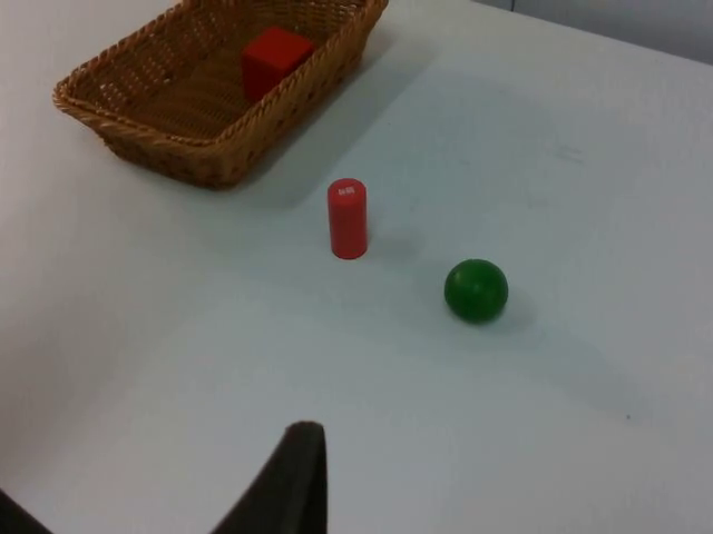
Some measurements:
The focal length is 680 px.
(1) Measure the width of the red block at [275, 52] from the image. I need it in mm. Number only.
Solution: 64
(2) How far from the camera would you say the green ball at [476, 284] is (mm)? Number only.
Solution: 462
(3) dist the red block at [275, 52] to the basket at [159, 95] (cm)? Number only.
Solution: 13.8
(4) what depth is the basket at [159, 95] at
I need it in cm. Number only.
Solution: 66.6
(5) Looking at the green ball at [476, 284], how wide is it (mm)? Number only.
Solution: 43
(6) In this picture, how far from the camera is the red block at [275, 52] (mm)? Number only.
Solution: 602
